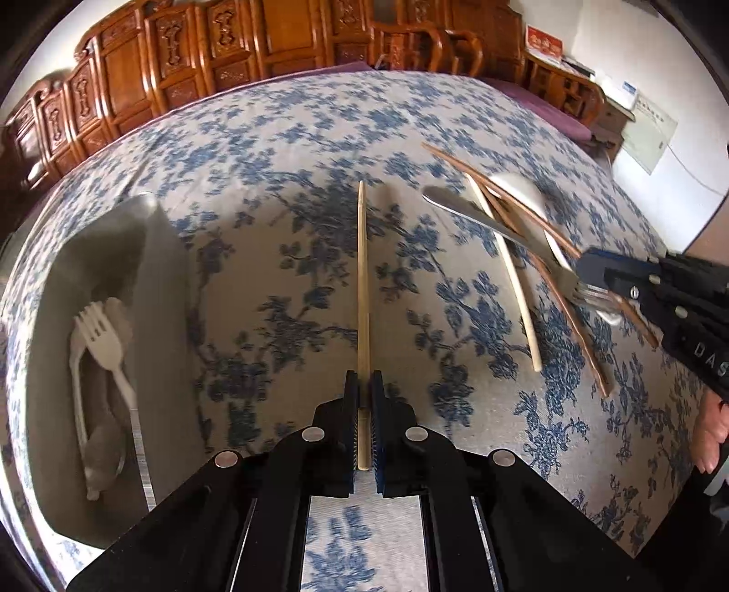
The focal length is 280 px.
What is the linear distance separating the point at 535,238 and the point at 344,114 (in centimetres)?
27.0

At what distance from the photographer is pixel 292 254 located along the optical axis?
177 mm

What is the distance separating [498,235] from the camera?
186 mm

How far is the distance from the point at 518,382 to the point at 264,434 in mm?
139

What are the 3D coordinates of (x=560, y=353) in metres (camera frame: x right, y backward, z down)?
(0.125, -0.146, 0.028)

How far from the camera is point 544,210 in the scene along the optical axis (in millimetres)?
185

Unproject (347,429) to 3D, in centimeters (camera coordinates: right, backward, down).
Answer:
(-0.5, -7.9, 3.6)

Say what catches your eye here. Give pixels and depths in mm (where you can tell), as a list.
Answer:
- white plastic fork (103,337)
- metal spoon (107,456)
- tray (169,296): 131 mm
- pale bamboo chopstick (363,273): 159 mm

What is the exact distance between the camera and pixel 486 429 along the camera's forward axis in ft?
0.41

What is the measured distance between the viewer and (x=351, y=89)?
13.81 inches

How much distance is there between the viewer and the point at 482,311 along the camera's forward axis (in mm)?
159

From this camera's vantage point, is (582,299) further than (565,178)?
No

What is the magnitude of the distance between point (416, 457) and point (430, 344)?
85mm

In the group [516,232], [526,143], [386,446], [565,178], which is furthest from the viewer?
[526,143]

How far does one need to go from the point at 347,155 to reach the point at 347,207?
0.08m

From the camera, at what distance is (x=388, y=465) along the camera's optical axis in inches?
2.61

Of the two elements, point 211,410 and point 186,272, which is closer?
point 211,410

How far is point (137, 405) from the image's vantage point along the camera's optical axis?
0.07 m
